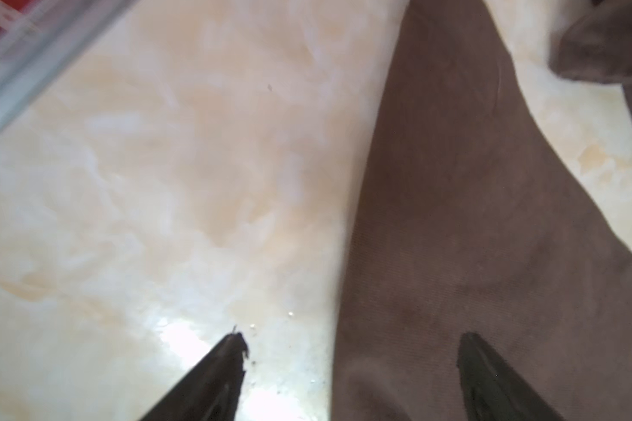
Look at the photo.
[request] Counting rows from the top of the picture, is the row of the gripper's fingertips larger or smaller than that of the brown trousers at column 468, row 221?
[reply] Larger.
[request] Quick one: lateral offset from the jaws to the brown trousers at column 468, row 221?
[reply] Right by 7.0 centimetres.
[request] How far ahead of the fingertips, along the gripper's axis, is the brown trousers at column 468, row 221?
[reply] 8.1 centimetres.
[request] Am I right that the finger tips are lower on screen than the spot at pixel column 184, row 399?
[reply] No.
